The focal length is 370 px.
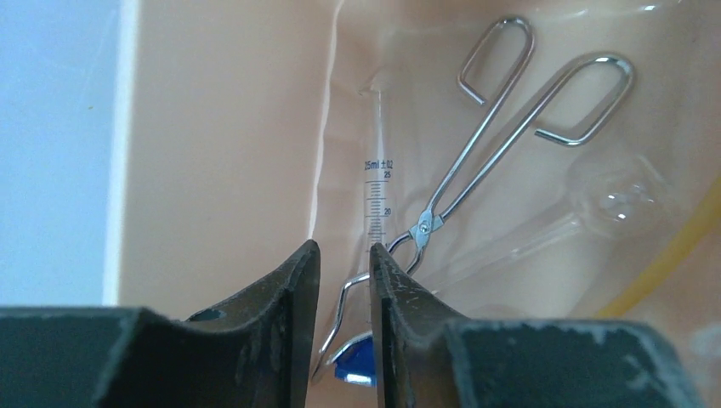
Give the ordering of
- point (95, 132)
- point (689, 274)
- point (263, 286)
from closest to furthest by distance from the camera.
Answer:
point (263, 286) < point (689, 274) < point (95, 132)

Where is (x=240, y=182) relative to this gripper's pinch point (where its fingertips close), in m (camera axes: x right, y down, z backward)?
(-0.050, -0.029, -0.024)

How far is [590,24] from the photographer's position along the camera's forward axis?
171 mm

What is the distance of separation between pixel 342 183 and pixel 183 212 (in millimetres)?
98

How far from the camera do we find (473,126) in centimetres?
20.0

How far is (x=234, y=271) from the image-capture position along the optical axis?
0.579 feet

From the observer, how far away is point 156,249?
0.144 m

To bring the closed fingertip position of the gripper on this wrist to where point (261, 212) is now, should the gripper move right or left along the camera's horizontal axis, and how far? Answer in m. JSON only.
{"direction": "left", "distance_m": 0.044}

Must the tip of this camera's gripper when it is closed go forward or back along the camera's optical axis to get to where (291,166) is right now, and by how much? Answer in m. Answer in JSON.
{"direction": "forward", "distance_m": 0.050}

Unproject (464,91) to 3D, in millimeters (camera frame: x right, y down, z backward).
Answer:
(58, -63, -201)

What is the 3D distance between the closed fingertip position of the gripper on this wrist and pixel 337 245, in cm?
7.9

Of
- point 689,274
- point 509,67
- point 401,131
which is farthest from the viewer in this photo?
point 401,131

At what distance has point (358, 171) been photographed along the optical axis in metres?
0.226

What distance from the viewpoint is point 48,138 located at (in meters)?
0.226

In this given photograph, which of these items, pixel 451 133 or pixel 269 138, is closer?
pixel 269 138

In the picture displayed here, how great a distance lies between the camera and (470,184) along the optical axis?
0.201 m

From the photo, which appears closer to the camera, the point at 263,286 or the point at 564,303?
the point at 263,286

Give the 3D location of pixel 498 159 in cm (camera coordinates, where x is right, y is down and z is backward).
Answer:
(7.4, -2.5, -19.4)

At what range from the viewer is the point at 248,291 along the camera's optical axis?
93mm

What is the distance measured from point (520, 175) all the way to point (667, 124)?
6.3cm

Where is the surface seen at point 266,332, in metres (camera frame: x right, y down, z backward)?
(-0.017, 0.023, -0.067)

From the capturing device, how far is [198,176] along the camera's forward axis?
0.508ft

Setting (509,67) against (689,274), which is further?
(509,67)

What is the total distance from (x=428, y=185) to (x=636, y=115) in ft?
0.336

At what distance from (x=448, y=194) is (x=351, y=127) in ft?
0.234

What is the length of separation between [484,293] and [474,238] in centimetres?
3.0

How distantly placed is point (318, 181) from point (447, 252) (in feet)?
0.281
